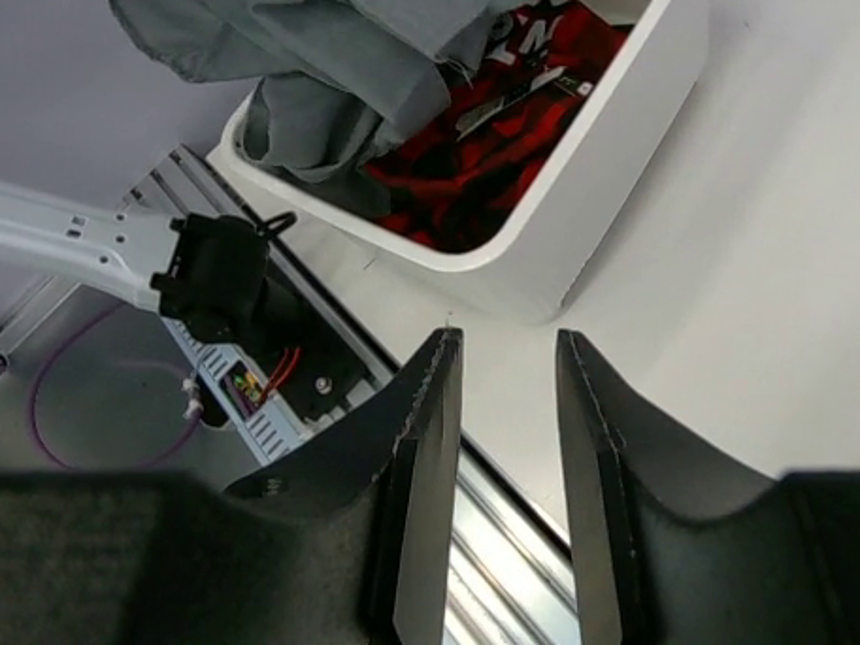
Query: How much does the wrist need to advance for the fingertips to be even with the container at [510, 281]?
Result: 0.211m
